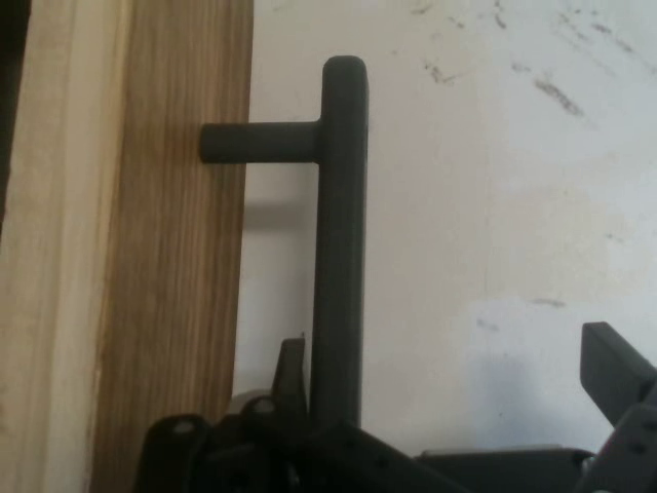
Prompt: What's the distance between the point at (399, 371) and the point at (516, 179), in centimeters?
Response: My estimate is 9.1cm.

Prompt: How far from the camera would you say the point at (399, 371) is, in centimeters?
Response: The point at (399, 371) sits about 24.7cm away.

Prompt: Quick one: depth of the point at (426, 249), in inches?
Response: Its depth is about 10.0in.

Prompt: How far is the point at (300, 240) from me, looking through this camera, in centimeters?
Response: Its depth is about 26.4cm.

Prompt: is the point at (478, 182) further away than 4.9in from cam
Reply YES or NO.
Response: YES

